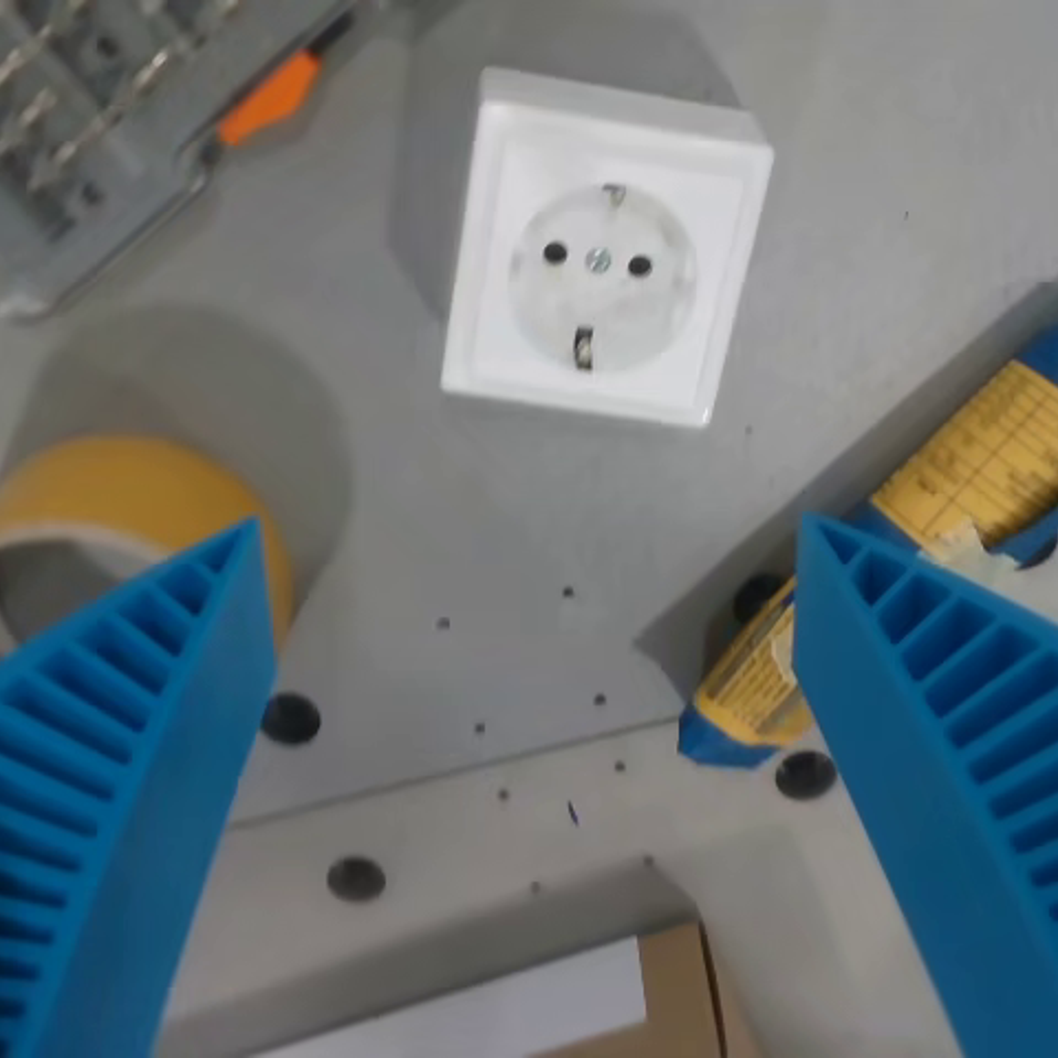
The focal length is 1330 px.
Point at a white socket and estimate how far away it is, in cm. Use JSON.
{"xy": [616, 199], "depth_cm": 27.6}
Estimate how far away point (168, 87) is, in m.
0.290
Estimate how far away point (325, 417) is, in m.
0.345
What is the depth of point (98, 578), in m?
0.364
